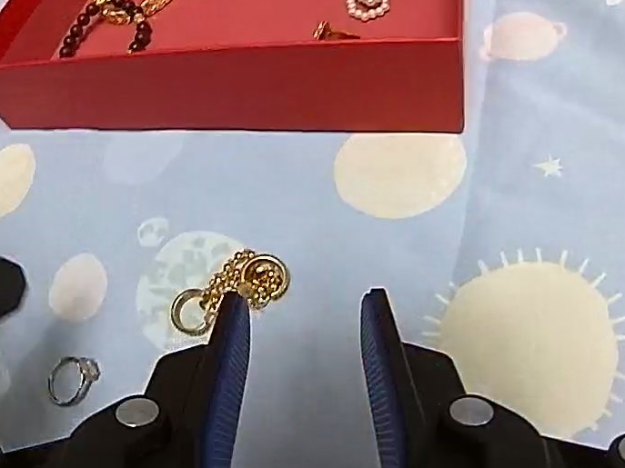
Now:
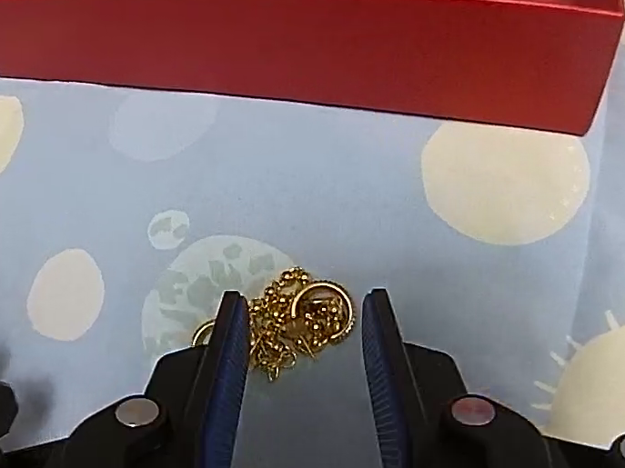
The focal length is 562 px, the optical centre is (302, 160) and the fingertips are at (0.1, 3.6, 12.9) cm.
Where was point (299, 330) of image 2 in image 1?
[249, 292]
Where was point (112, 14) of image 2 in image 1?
[99, 76]
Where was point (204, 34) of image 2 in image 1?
[168, 86]
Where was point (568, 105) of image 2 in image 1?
[445, 112]
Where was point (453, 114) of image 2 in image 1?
[360, 128]
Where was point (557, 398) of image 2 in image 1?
[443, 328]
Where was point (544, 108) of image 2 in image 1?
[428, 116]
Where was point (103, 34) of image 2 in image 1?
[92, 91]
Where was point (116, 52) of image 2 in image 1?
[103, 104]
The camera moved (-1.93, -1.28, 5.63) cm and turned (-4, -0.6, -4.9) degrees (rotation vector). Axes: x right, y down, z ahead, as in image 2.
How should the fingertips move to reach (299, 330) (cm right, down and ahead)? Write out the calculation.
Match in image 1: (249, 292)
Lens distortion: small
Without the rotation = (249, 292) rotated by (4, 0.6, 4.9) degrees = (246, 246)
Disparity in y = 246 - 330 = -84 px
Pixels from centre = 246 - 160 = 86 px
Depth = (focal length · move down - pixels from centre · move ahead) / disparity = (562 · (-1.28) - 86 · 5.63) / (-84) = (-719.36 - 484.18) / (-84) = -1203.54 / (-84) = 14.3 cm
Right of the camera ≈ -0.1 cm
Down from the camera ≈ 4.5 cm
From the fingertips = (right, down, depth) - fingertips = (-0.1, 4.5, 14.3) - (0.1, 3.6, 12.9) = (-0.2, 0.9, 1.4) cm
Between the fingers? maybe
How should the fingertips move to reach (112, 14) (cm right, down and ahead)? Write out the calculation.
Match in image 1: (99, 76)
Lens distortion: too large to triangulate
Depth ≈ 16.7 cm
Right of the camera ≈ -6.1 cm
Down from the camera ≈ -4.7 cm
From the fingertips = (right, down, depth) - fingertips = (-6.1, -4.7, 16.7) - (0.1, 3.6, 12.9) = (-6.2, -8.3, 3.8) cm
Between the fingers? no
